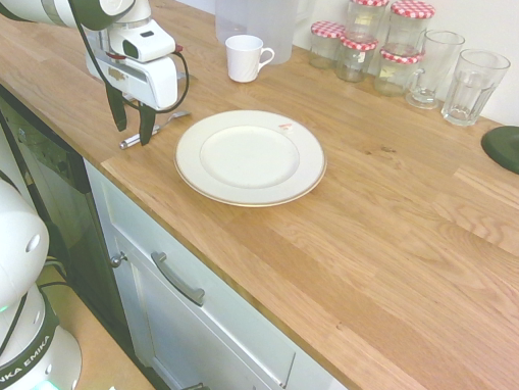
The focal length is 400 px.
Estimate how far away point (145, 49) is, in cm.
56.0
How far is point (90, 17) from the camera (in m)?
0.478
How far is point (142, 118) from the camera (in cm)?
66.9
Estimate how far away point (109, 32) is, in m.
0.577
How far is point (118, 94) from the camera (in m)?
0.708
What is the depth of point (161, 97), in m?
0.599
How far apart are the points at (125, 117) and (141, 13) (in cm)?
22.2
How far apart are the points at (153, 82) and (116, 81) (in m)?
0.107
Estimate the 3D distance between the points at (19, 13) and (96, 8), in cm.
11.3
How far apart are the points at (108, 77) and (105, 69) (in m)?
0.012
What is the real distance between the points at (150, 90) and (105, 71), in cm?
11.7
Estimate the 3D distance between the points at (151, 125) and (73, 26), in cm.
22.3
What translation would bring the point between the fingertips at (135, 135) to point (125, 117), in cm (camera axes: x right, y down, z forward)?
-2.0, -3.3, 1.3
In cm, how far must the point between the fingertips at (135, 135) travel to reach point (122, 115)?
4.3
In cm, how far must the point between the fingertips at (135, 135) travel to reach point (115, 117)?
4.7
